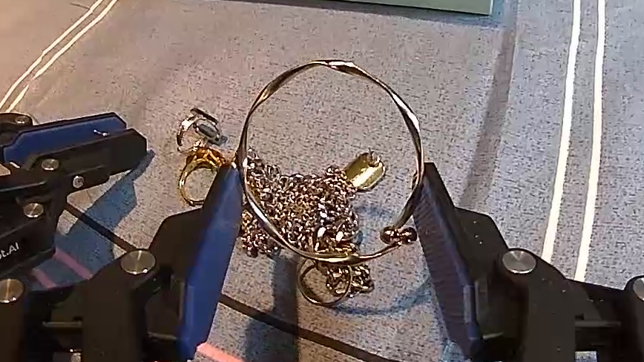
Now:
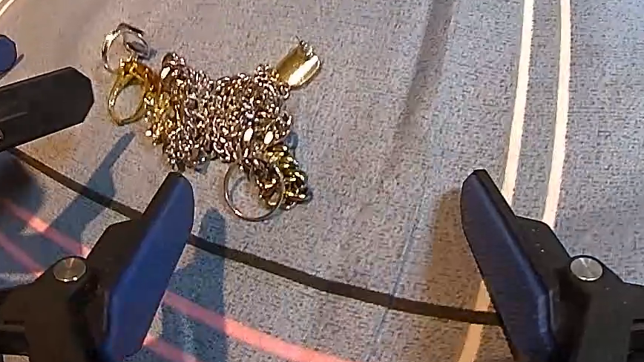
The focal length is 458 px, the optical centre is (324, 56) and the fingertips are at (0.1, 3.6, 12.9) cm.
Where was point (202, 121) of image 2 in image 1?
[277, 214]
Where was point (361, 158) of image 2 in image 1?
[417, 256]
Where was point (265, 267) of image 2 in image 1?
[334, 346]
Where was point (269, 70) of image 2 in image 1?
[339, 172]
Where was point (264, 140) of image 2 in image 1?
[335, 237]
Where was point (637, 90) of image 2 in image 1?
out of view
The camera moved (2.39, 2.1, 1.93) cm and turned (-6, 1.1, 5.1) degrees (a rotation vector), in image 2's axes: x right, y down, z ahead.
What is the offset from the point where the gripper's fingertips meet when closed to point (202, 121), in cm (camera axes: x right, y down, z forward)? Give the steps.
Same point in image 1: (277, 214)
Lens distortion: small
With the camera's turn undone = (277, 214) rotated by (6, -1.1, -5.1) degrees = (281, 166)
Disparity in x = 281 - 202 = 79 px
Pixels from centre = 281 - 324 = -43 px
Depth = (focal length * move right - pixels from centre * move ahead) / disparity = (458 * 2.39 - (-43) * 1.93) / 79 = (1094.62 - (-82.99)) / 79 = 1177.61 / 79 = 14.9 cm
Right of the camera: about -4.1 cm
Down from the camera: about 2.2 cm
Offset = (right, down, depth) - fingertips = (-4.1, 2.2, 14.9) - (0.1, 3.6, 12.9) = (-4.2, -1.4, 2.0) cm
Would closing now pinch that exact spot? no
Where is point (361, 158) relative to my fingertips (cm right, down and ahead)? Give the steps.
Same point in image 1: (417, 256)
Lens distortion: too large to triangulate
Depth: about 13.3 cm
Right of the camera = (x - centre x) * depth / focal length = (361 - 324) * 13.3 / 458 = 1.1 cm
Down from the camera = (y - centre y) * depth / focal length = (158 - 56) * 13.3 / 458 = 3.0 cm
Offset = (right, down, depth) - fingertips = (1.1, 3.0, 13.3) - (0.1, 3.6, 12.9) = (1.0, -0.6, 0.4) cm
Would closing now pinch that exact spot? maybe
